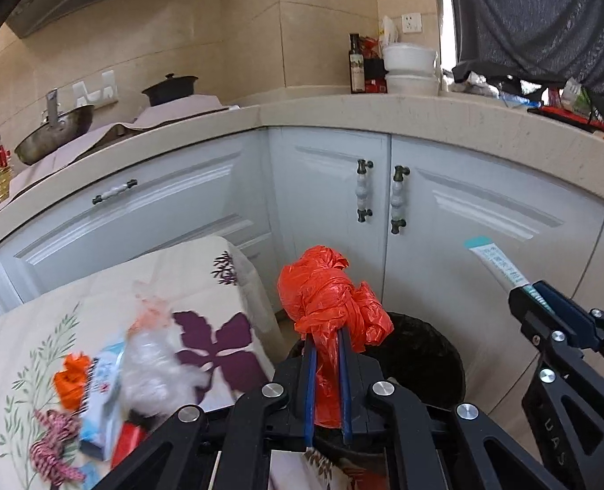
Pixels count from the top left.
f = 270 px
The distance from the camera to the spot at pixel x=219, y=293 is 10.7 inches.
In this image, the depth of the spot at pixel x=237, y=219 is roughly 29.2 inches.
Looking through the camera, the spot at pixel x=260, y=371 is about 7.3 inches away.
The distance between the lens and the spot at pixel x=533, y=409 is 2.1 inches.
